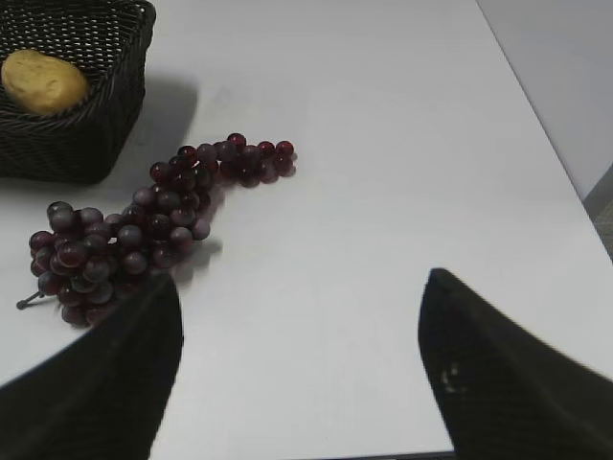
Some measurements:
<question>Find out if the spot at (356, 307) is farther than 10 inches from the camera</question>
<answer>Yes</answer>
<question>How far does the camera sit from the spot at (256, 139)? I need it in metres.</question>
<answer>About 0.475 metres</answer>
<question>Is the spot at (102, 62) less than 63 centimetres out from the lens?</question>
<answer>Yes</answer>
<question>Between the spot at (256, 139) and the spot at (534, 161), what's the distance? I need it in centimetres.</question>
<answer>About 27.4 centimetres</answer>
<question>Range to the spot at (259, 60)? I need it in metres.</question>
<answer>About 0.555 metres</answer>
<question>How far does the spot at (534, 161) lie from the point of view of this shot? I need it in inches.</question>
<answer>About 18.1 inches</answer>
